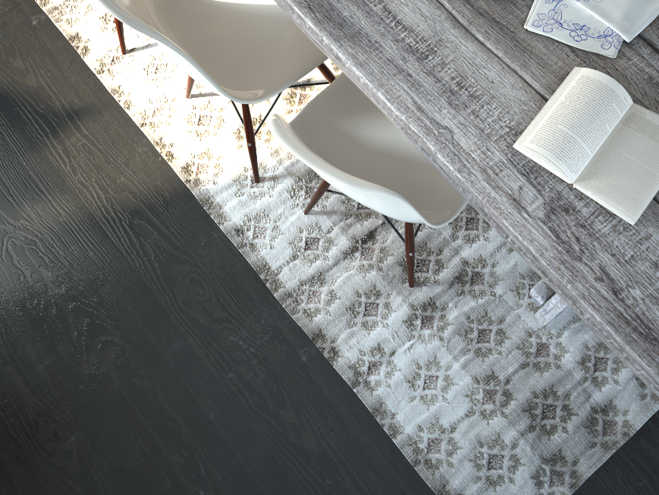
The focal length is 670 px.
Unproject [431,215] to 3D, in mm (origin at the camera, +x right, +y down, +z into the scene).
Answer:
(234, -74, 1543)

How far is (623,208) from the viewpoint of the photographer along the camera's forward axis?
114 centimetres

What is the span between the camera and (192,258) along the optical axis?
203cm

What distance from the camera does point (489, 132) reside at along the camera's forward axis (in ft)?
4.02

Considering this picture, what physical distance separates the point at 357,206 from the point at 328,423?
638mm

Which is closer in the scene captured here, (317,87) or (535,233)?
(535,233)

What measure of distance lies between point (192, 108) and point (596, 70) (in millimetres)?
1333

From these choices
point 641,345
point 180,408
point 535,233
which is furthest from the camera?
point 180,408

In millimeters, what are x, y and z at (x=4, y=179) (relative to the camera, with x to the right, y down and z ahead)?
(-1028, -215, 2156)

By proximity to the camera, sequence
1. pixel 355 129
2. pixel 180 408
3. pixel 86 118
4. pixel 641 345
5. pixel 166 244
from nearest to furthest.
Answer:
1. pixel 641 345
2. pixel 355 129
3. pixel 180 408
4. pixel 166 244
5. pixel 86 118

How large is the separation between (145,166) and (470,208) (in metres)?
1.02

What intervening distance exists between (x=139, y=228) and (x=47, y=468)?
0.72 metres

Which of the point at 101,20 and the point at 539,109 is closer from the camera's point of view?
the point at 539,109

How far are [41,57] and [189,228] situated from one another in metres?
0.83

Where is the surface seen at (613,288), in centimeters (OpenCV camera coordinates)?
(48, 7, 113)

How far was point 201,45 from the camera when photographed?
1.76 meters

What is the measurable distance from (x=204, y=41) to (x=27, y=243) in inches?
33.6

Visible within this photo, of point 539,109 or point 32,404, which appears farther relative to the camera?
point 32,404

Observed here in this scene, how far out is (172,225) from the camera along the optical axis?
2067 mm

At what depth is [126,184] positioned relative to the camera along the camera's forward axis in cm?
212

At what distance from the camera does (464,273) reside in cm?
194

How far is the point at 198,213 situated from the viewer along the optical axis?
6.80ft

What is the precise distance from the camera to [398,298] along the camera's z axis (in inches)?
76.3
